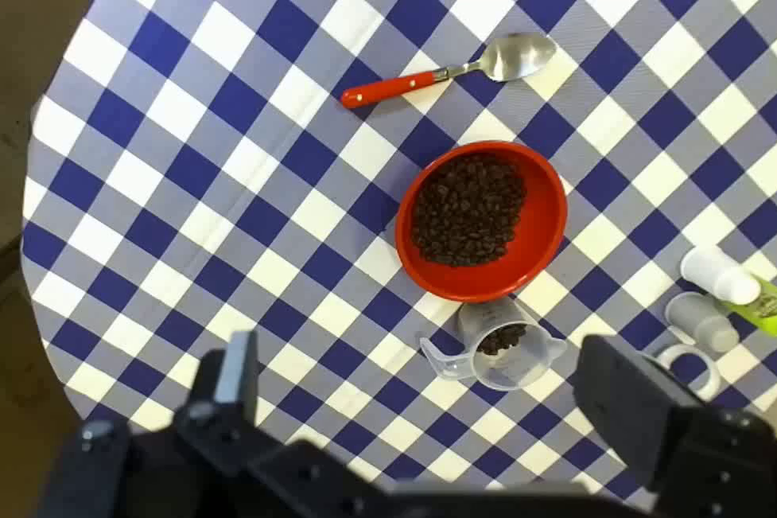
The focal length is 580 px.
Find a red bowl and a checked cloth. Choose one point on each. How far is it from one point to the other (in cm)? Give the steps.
Red bowl: pixel (541, 215), depth ≈ 59.6 cm
Checked cloth: pixel (273, 275), depth ≈ 63.6 cm
Offset in the image plane ≈ 28.3 cm
Depth offset = 63.6 - 59.6 = 4.0 cm
Straight-line distance = √(offset in the image plane² + depth offset²) = √(28.3² + 4.0²) = 28.6 cm
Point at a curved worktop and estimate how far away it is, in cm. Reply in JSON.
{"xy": [273, 208], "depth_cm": 60.4}
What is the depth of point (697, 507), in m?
0.087
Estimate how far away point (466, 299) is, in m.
0.598
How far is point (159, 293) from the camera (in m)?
0.643
